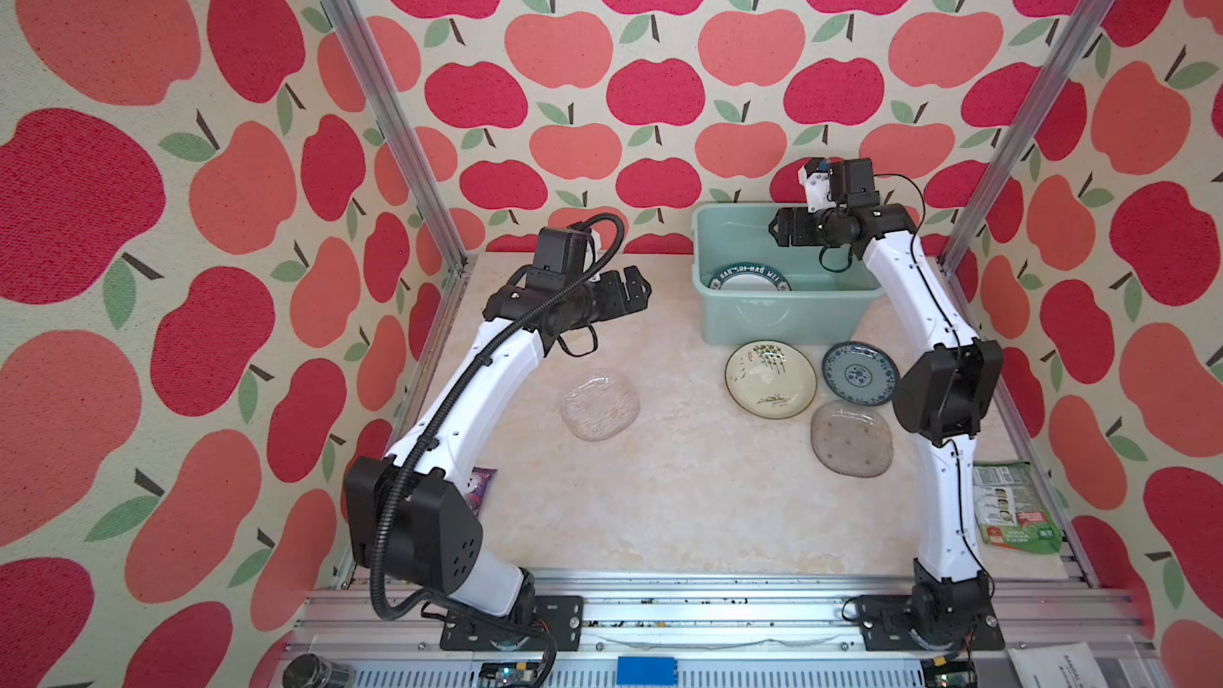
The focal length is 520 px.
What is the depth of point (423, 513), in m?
0.416
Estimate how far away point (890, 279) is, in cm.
67.1
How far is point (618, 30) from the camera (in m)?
0.888
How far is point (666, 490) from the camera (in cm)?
88.5
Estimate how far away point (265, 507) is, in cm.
68.9
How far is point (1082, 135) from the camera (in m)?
0.870
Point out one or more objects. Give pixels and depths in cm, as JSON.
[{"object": "clear glass plate", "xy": [599, 402], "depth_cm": 99.4}, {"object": "white paper sheet", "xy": [1055, 676], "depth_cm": 69.9}, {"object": "blue block on rail", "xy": [656, 670], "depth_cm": 72.4}, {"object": "black cylinder lens", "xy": [305, 673], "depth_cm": 63.6}]
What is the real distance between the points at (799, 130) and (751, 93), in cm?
13.1
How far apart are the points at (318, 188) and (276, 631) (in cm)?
64.4
